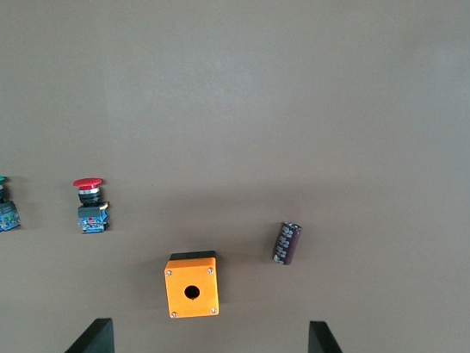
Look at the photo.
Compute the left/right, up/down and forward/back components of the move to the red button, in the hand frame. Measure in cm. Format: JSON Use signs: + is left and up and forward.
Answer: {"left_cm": 19.9, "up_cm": 5.7, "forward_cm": 31.6}
